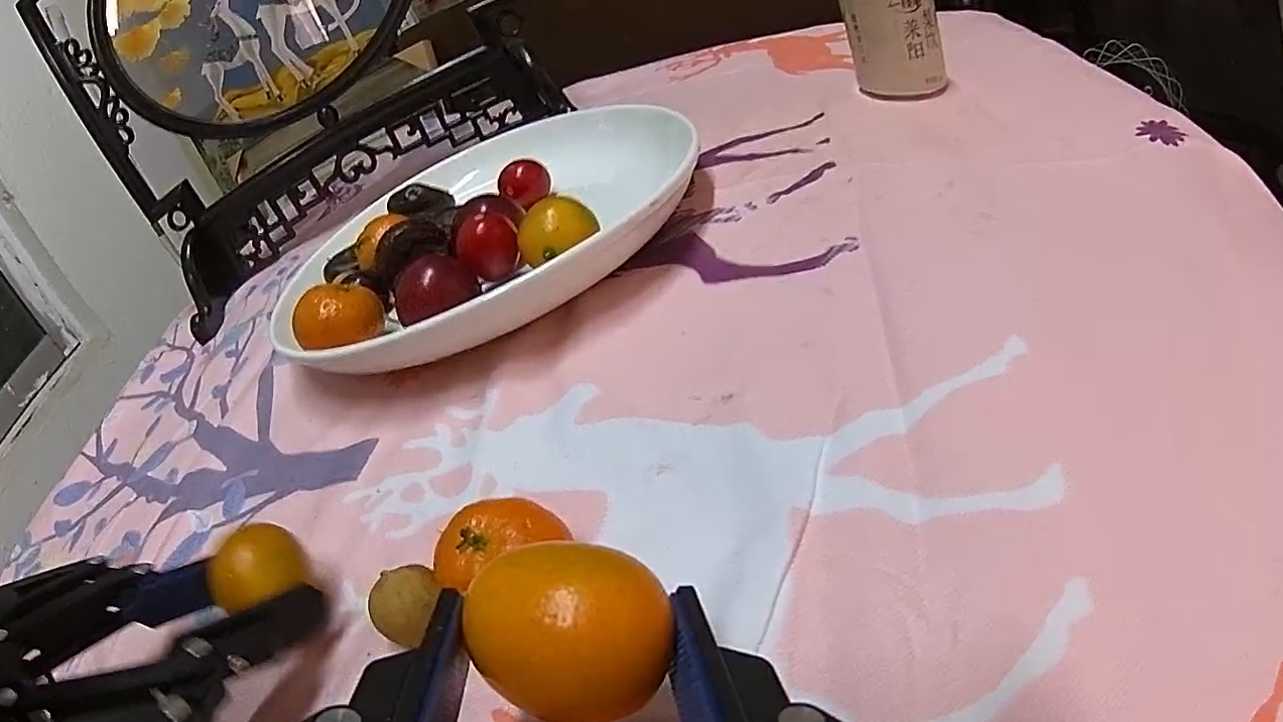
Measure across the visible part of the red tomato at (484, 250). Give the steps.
Real size ≈ 2.8 cm
Edge pixels: (469, 267), (511, 221)
Size in pixels = √((511 - 469)² + (267 - 221)²) = 62 px
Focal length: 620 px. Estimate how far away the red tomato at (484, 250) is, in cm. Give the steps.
Distance = focal length × real size / size in pixels = 620 × 2.8 / 62 = 28.0 cm
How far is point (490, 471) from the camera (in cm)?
21.5
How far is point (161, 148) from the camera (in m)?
1.161
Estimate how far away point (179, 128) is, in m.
0.421
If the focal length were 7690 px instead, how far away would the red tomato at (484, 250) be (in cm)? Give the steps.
Distance = focal length × real size / size in pixels = 7690 × 2.8 / 62 = 347.3 cm
